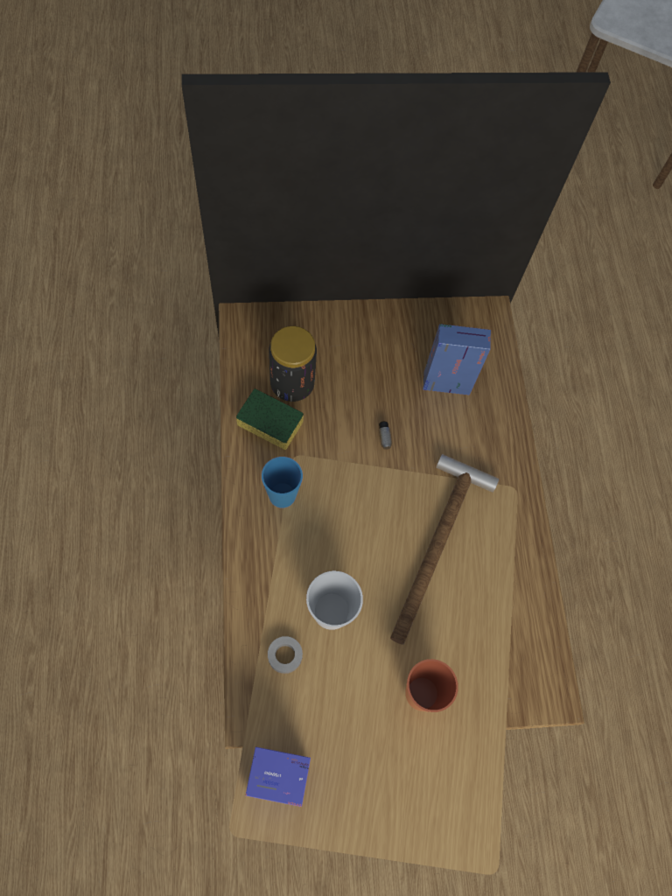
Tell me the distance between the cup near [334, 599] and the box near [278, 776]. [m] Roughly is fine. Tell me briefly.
Best guess: 0.3 metres.
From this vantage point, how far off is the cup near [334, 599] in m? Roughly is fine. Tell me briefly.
The camera is 1.4 metres from the cup near [334, 599].
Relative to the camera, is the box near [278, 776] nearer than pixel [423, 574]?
Yes
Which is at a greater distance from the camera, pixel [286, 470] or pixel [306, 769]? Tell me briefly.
Pixel [286, 470] sits farther back.
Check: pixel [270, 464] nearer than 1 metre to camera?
No
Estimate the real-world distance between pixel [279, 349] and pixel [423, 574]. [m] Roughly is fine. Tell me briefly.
It comes to 0.5 metres.
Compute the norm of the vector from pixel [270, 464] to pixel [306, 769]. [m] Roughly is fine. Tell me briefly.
roughly 0.5 metres
